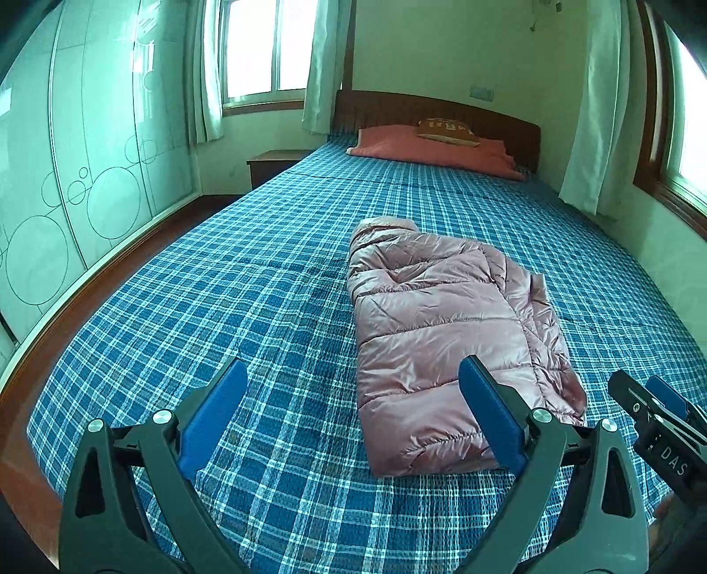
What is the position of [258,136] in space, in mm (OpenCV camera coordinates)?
(-745, -1179, 1813)

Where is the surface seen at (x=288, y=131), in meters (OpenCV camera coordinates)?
(-0.491, -1.164, 1.768)

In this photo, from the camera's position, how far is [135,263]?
142.7 centimetres

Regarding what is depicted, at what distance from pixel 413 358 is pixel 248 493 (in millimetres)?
201

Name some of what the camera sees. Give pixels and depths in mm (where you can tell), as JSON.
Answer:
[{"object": "nightstand", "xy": [274, 165], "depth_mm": 1611}, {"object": "pink quilted puffer jacket", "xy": [446, 335], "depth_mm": 253}, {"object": "small brown cushion", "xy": [448, 130], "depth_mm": 1295}, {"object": "orange pillow", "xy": [437, 150], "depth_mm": 1300}, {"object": "wooden headboard", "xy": [486, 117], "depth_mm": 1446}, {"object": "glass-fronted wardrobe", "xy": [66, 176]}]

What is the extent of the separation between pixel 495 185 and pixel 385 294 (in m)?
1.11

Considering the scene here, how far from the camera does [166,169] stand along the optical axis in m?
1.68

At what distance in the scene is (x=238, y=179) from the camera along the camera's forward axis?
204.5 cm

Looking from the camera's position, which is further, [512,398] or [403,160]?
[403,160]

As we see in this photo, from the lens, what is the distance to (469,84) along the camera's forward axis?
1380mm

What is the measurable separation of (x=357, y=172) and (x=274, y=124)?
1226 millimetres

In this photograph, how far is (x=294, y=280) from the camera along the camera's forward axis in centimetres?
42.8

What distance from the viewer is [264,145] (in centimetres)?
184.6

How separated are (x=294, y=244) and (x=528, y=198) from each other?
3.511ft

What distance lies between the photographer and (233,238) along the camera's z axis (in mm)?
532

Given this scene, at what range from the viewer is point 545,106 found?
1.27 meters

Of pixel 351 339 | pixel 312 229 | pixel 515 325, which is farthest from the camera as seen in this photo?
pixel 312 229

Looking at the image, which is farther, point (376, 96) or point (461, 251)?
point (376, 96)
